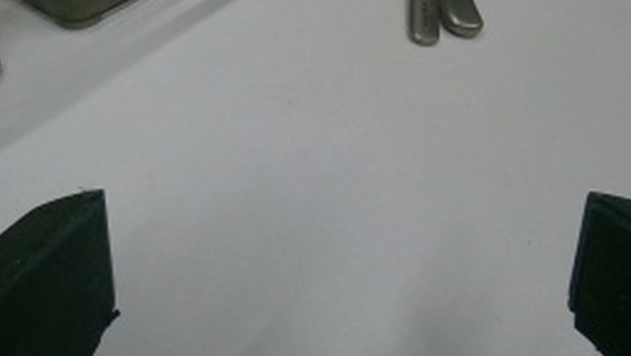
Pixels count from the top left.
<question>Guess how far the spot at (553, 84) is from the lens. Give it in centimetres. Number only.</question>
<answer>22.4</answer>
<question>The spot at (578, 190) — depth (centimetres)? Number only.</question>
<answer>18.5</answer>
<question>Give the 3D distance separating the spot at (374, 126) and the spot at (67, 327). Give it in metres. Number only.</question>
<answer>0.138</answer>
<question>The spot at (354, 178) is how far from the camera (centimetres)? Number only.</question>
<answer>17.7</answer>
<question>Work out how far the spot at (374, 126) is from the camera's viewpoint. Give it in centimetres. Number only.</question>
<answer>19.5</answer>
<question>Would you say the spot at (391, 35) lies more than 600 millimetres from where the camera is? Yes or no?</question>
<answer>No.</answer>
